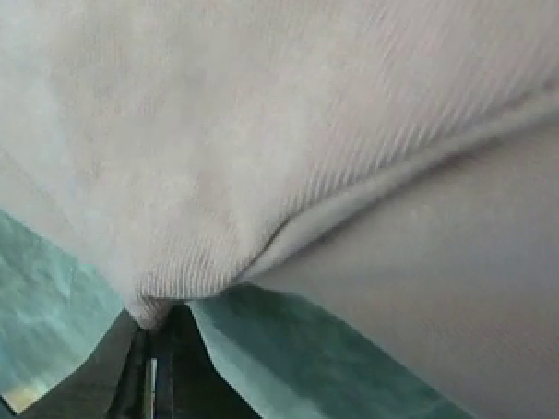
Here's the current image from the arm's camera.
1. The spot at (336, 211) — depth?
9.5 centimetres
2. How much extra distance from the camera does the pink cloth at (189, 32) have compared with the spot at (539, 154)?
2.6 centimetres
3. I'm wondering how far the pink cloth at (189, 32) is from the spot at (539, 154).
5.1 centimetres
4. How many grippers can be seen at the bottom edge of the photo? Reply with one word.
One
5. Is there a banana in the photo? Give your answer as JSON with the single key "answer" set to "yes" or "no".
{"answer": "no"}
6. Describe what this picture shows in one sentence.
A dark gripper pinches a corner of a pale, pinkish-beige ribbed fabric above a mottled green surface.
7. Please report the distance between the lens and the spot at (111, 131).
12.2 centimetres
